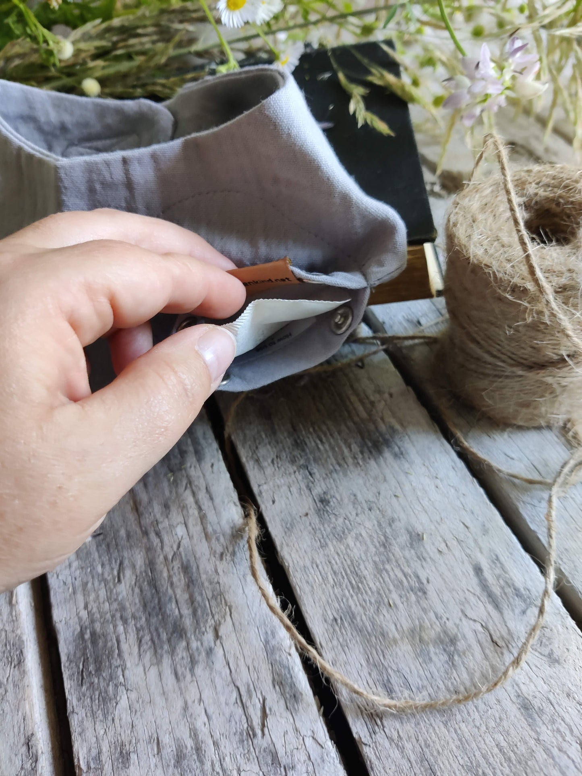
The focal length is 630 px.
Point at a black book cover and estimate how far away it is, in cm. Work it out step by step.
Position in the image: (365, 142)
Opposite edges: (323, 49), (430, 240)
Size in pixels = sqrt((430 - 323)^2 + (240 - 49)^2) = 219 px
Real size ≈ 10.5 cm
Distance from the camera = focal length * real size / size in pixels = 630 * 10.5 / 219 = 30.2 cm
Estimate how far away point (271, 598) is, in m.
0.24
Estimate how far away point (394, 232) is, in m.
0.25
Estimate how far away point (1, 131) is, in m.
0.26
